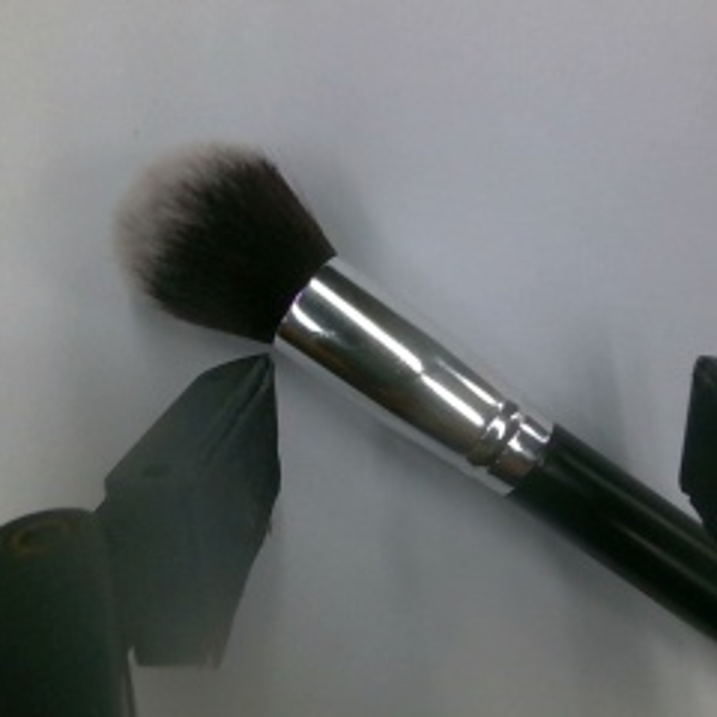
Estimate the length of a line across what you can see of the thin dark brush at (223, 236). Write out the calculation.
Actual size ≈ 3.3 cm
Edge pixels: (170, 308), (273, 169)
Size in the image = √((273 - 170)² + (308 - 169)²) = 173 px
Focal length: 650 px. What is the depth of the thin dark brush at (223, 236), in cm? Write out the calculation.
Depth = focal length × actual size / size in the image = 650 × 3.3 / 173 = 12.4 cm
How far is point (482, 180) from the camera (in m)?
0.134
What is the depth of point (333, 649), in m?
0.130
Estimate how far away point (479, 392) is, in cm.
11.7
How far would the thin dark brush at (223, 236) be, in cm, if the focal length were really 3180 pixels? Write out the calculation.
Depth = focal length × actual size / size in the image = 3180 × 3.3 / 173 = 60.7 cm
